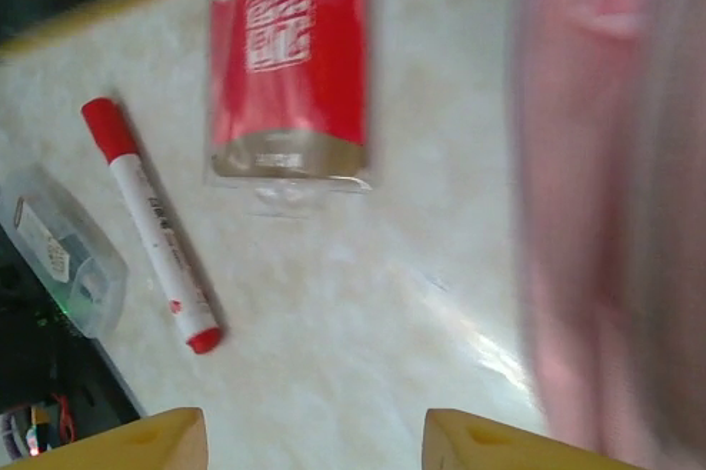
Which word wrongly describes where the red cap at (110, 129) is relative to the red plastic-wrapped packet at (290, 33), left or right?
right

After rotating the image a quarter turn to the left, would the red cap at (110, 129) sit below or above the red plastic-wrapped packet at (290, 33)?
below

